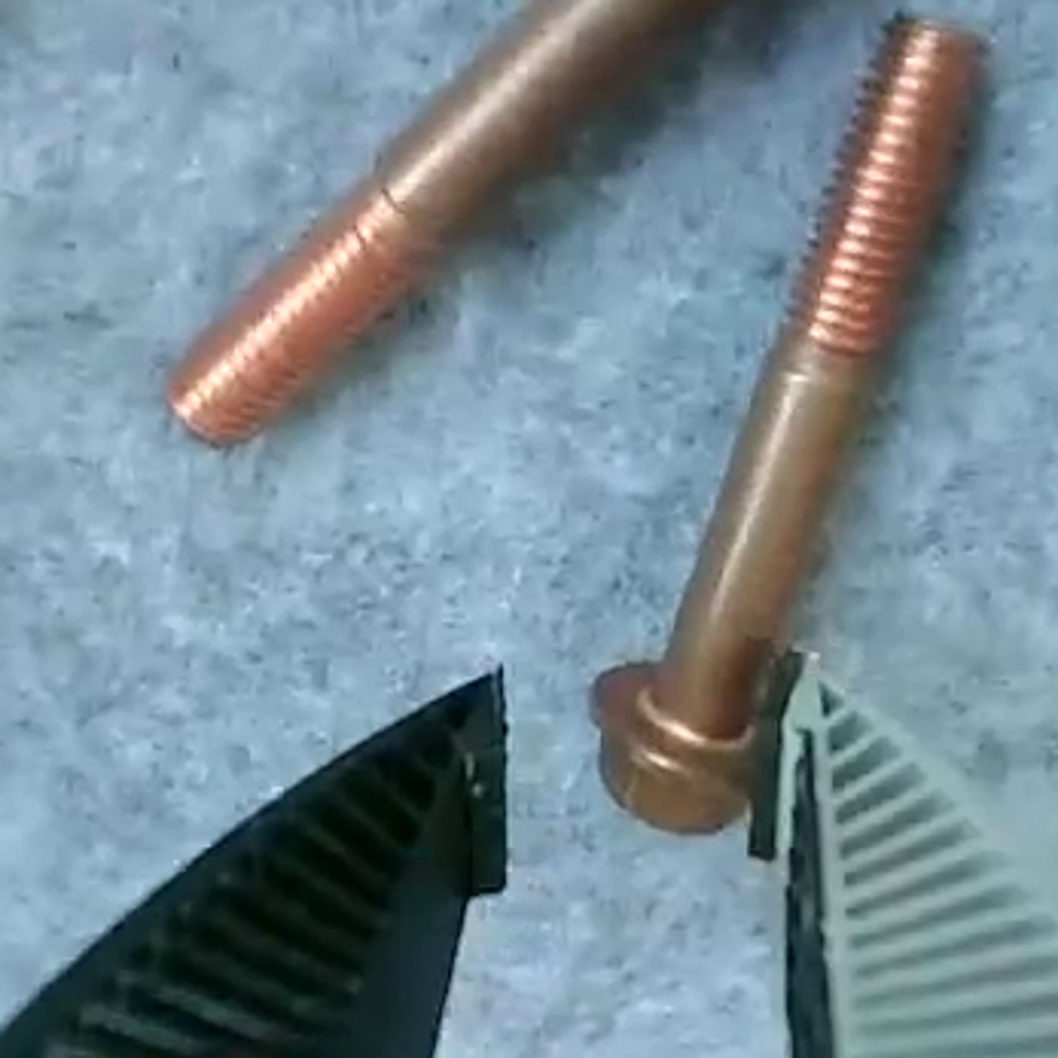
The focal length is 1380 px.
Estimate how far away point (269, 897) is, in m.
0.10
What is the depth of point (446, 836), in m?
0.11
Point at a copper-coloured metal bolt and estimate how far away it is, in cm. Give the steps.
Location: (779, 477)
Edge pixels: (647, 822), (918, 19)
Apparent span = sqrt((918 - 647)**2 + (822 - 19)**2) = 847 px
Real span ~ 7.4 cm
Distance from the camera = focal length * real span / apparent span = 1380 * 7.4 / 847 = 12.1 cm
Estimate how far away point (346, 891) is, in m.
0.10
